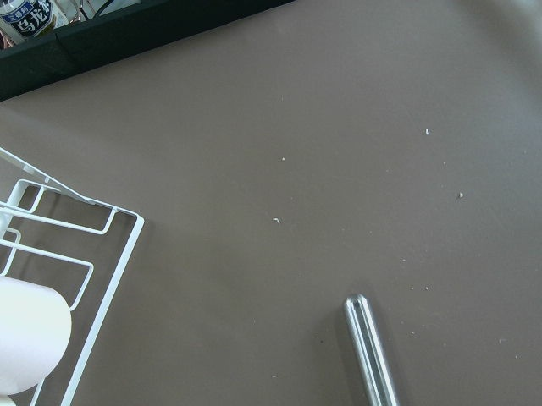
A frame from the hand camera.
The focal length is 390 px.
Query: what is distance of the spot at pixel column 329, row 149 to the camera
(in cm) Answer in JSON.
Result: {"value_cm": 39.6}
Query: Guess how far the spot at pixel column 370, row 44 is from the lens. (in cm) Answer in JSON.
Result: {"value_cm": 42.9}
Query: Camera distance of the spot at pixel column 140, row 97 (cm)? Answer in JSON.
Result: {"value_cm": 42.3}
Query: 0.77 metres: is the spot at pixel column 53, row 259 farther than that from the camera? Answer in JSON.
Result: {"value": false}
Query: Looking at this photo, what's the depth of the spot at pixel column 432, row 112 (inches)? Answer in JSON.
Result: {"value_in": 15.9}
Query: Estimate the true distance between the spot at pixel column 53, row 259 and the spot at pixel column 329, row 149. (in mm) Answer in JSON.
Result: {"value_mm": 287}
